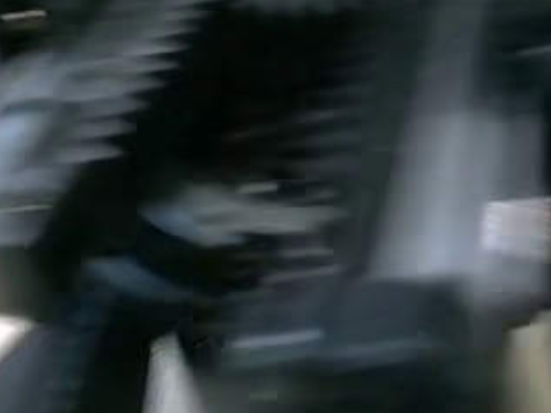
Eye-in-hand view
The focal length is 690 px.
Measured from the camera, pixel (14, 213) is 5.3cm away.
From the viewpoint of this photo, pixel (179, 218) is 6.5cm away.
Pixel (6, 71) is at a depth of 6.6cm.
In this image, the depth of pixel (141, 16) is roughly 6.1cm.
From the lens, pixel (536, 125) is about 5.5cm away.
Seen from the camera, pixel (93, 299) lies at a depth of 6.7cm.
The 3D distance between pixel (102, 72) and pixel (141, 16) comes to 0.8cm.
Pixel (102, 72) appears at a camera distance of 5.6cm.
